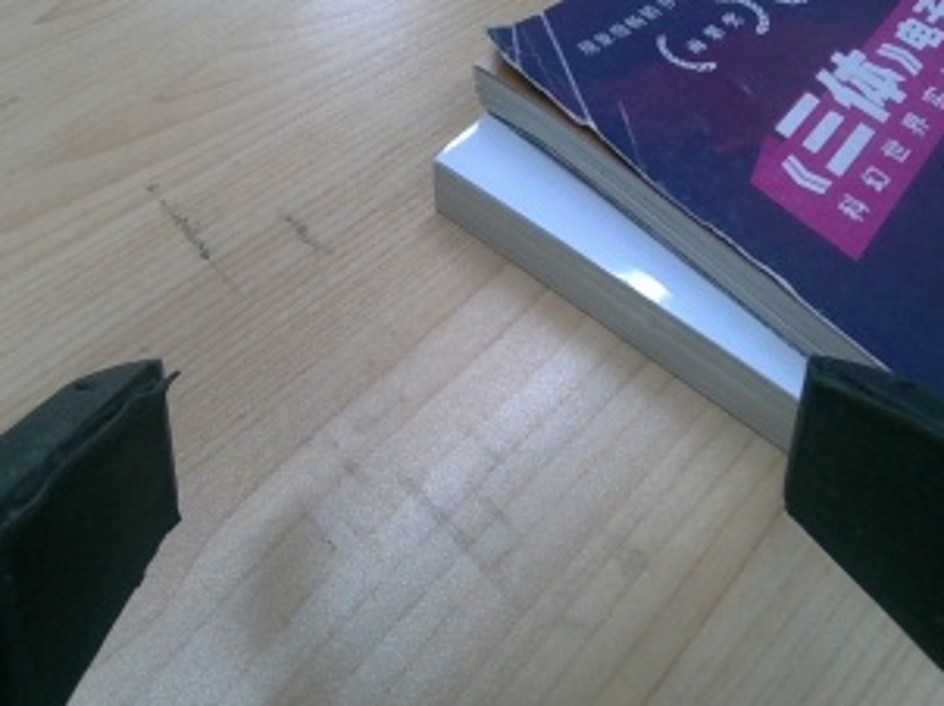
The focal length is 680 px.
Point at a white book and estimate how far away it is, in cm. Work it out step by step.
Pixel: (511, 195)
Endpoints: (600, 319), (653, 242)
Size in pixels = √((653 - 600)² + (319 - 242)²) = 93 px
True size ≈ 1.9 cm
Distance = focal length × true size / size in pixels = 680 × 1.9 / 93 = 13.9 cm
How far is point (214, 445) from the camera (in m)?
0.138
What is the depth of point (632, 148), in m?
0.129
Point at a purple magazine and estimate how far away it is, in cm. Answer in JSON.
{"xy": [833, 104], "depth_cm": 13.8}
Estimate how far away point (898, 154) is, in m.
0.131
